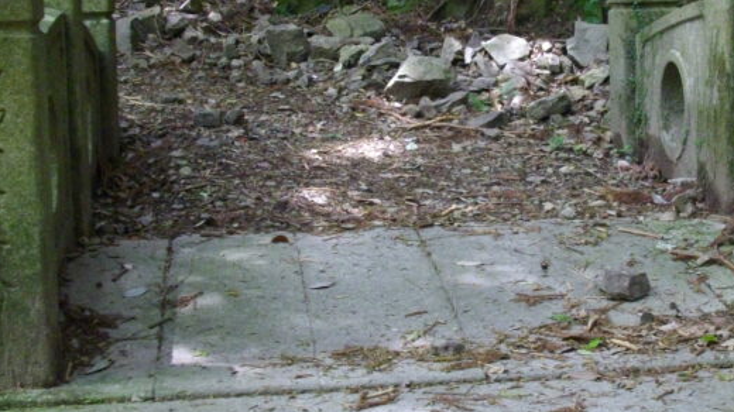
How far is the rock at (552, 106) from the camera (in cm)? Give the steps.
Edge pixels: (525, 114), (573, 100)
Real size ≈ 21.5 cm
Size in pixels = √((573 - 525)² + (114 - 100)²) = 50 px
Focal length ≈ 1550 px
Distance = focal length · real size / size in pixels = 1550 · 21.5 / 50 = 666.5 cm
